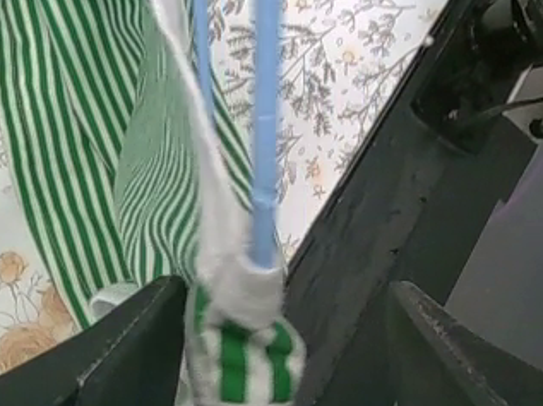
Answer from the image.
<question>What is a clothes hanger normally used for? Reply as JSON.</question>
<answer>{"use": "hanging clothes"}</answer>
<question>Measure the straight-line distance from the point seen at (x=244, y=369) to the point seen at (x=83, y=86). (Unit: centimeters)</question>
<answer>Approx. 34.9 centimetres.</answer>
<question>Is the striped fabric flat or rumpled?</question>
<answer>Rumpled</answer>
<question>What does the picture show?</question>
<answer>A close-up of green-and-white striped fabric and a light-blue bar over a floral-patterned surface, with dark gripper parts at the edges.</answer>
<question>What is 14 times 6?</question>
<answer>14 times 6 is 84.</answer>
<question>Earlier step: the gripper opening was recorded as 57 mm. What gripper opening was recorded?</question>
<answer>The recorded gripper opening was 57 mm.</answer>
